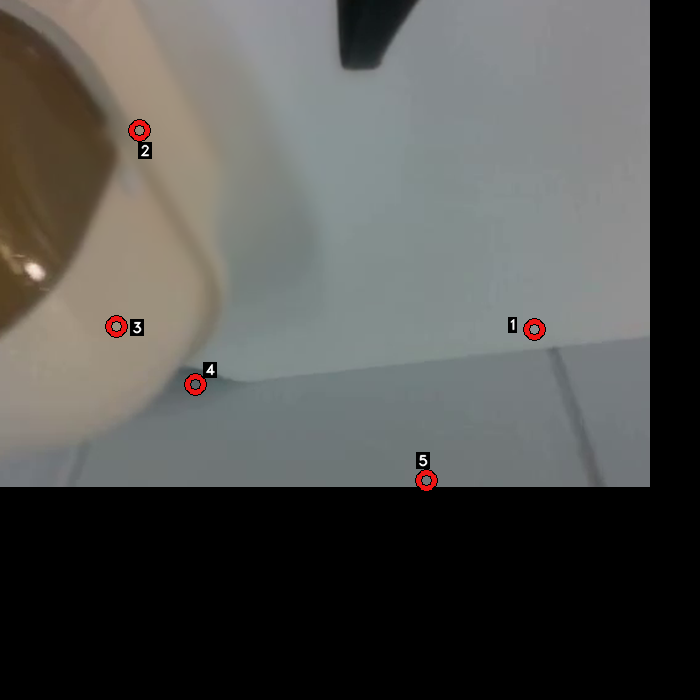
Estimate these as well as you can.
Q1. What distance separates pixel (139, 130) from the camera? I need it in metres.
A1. 0.406m

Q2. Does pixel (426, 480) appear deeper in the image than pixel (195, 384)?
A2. no

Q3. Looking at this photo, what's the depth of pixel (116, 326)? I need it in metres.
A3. 0.361m

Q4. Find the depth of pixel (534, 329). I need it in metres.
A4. 0.632m

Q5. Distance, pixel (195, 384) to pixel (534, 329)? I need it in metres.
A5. 0.300m

